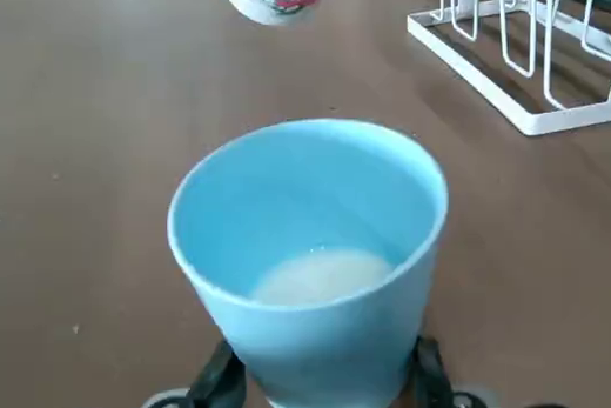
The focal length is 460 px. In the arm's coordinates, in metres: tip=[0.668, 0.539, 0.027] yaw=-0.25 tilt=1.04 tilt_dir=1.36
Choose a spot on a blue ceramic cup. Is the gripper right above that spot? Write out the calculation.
Blue ceramic cup: pixel (310, 267)
Where the gripper would land: (337, 384)
Gap right in the image: about -0.006 m
Gap up in the image: about 0.023 m
Image right, in the arm's axes = (cos(yaw), sin(yaw)) = (cos(-0.25), sin(-0.25)) = (0.969, -0.247)
Image up, in the arm's axes = (-sin(yaw), cos(yaw)) = (0.247, 0.969)
Move = gap right * image right + gap up * image up = -0.006 * (0.969, -0.247) + 0.023 * (0.247, 0.969) = (0.000, 0.024) m
Goal = tip + move = (0.668, 0.539) + (0.000, 0.024) = (0.668, 0.563) m
Length of the move = sqrt(0.000^2 + 0.024^2) = 0.024 m
Lined up (within 0.02 m)? 0.024 >= 0.02, so no
